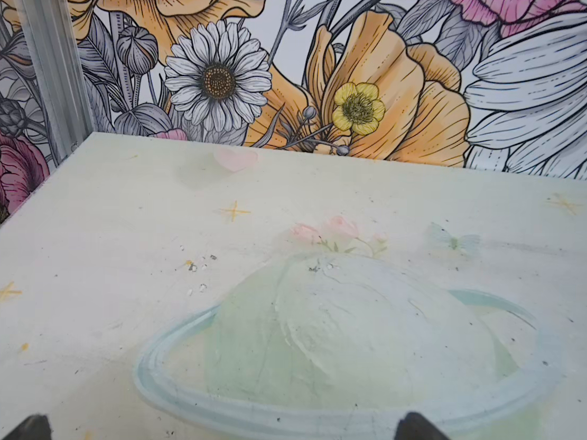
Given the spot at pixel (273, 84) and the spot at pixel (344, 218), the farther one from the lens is the spot at pixel (273, 84).
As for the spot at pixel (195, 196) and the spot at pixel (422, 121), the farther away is the spot at pixel (422, 121).
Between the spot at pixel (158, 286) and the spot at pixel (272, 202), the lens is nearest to the spot at pixel (158, 286).
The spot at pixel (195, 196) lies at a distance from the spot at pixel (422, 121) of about 0.278 m.
